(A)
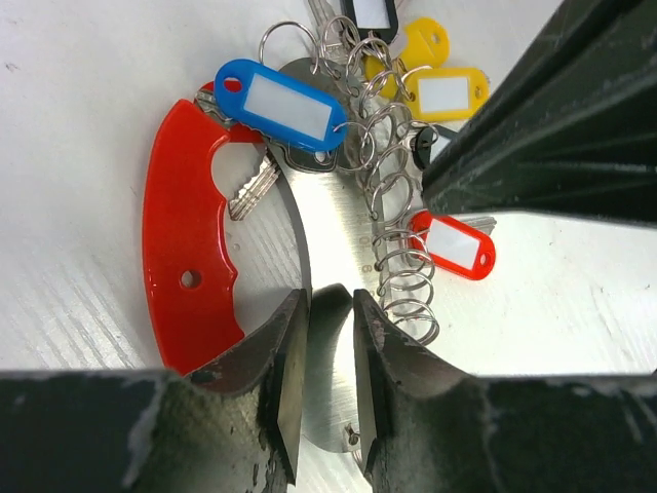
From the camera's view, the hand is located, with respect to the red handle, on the right.
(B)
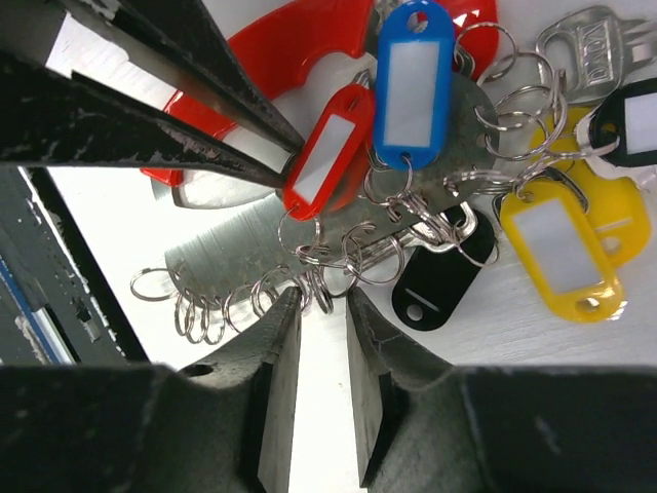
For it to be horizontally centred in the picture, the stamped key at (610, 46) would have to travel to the left.
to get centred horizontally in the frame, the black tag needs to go left.
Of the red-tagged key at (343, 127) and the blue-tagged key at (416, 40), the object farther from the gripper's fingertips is the blue-tagged key.
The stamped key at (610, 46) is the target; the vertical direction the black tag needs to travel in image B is up.
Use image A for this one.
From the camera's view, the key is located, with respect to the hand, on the left.
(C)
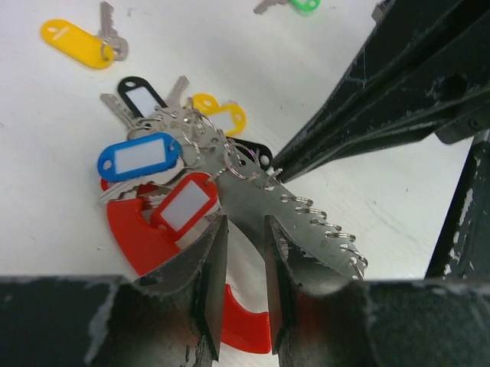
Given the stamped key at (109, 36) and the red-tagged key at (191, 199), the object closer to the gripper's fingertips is the red-tagged key.
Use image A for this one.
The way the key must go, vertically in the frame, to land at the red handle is down.
